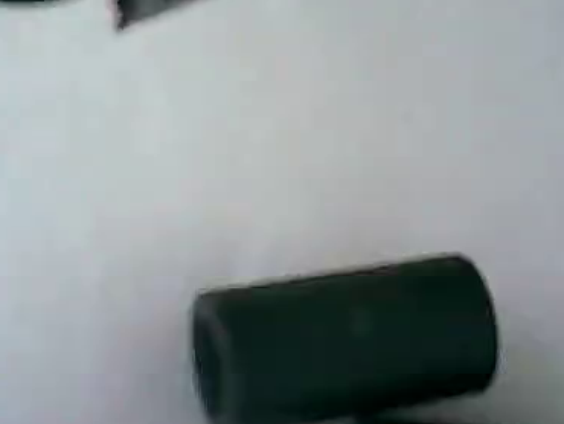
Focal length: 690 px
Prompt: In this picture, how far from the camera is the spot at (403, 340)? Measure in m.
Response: 0.184 metres.

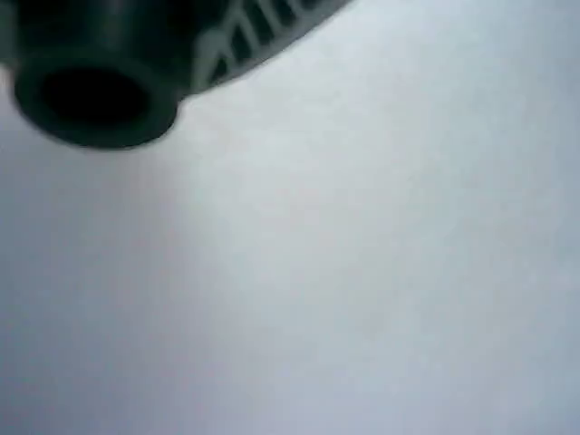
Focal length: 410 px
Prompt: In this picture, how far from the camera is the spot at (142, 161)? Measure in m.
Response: 0.147 metres.

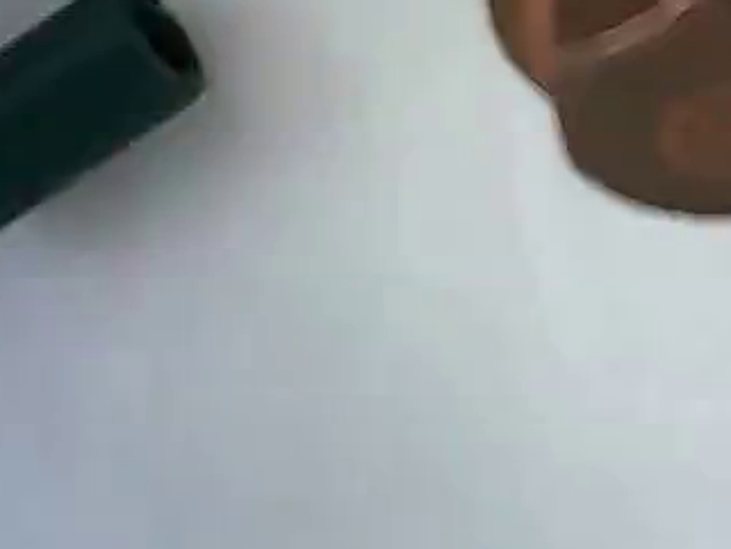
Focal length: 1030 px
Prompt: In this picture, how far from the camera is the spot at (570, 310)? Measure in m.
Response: 0.277 metres.

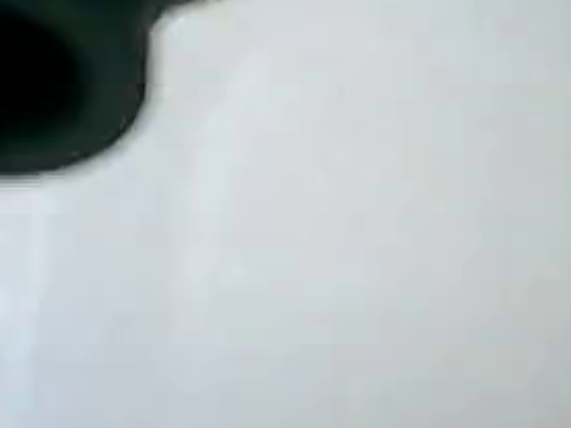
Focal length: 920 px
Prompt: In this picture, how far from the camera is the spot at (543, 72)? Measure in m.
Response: 0.219 metres.

